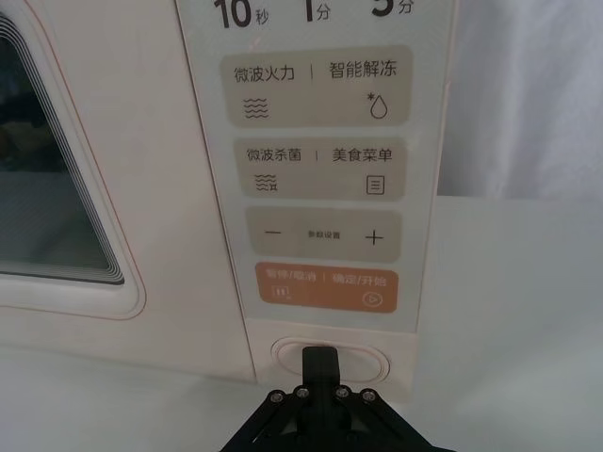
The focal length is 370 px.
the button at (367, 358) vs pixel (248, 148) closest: pixel (248, 148)
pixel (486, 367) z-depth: 21.7 cm
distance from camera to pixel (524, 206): 36.4 cm
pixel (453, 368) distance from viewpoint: 21.9 cm
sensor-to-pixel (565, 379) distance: 20.8 cm
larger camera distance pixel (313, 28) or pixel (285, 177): pixel (285, 177)
